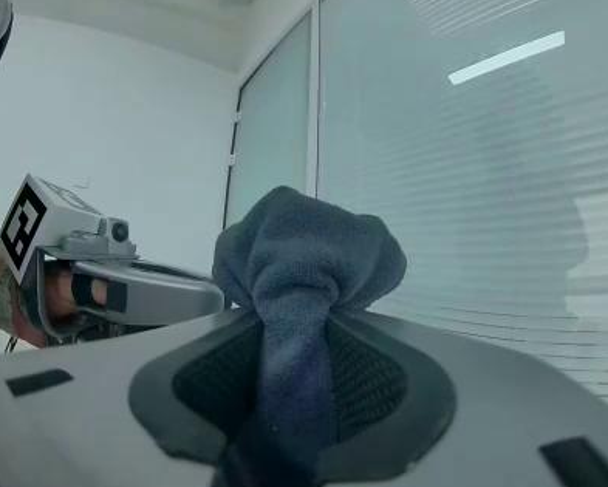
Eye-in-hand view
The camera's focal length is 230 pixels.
Input: Which is nearer to us in this shot, point (282, 300) or point (398, 314)?
a) point (282, 300) b) point (398, 314)
Output: a) point (282, 300)
Input: Tell me how far into the scene point (339, 331) sits, measured from the camera.
a) 0.18 metres b) 0.10 metres
Output: b) 0.10 metres
Input: Which has the larger distance to the camera, point (153, 44) or point (345, 237)?
a) point (345, 237) b) point (153, 44)
Output: b) point (153, 44)
Input: how far apart point (345, 237) and point (297, 345)
a) 0.11 metres b) 0.05 metres
Output: b) 0.05 metres
Input: Say the depth of point (175, 195).
a) 8.73 metres b) 1.34 metres c) 2.50 metres d) 4.67 metres
Output: b) 1.34 metres
Input: In this picture, how far from the camera is point (297, 345)?
a) 0.04 metres b) 0.06 metres c) 0.10 metres d) 0.02 metres
Output: c) 0.10 metres
Input: Compute the norm of the vector from point (339, 331) to point (282, 300).
a) 0.04 metres b) 0.03 metres
Output: b) 0.03 metres
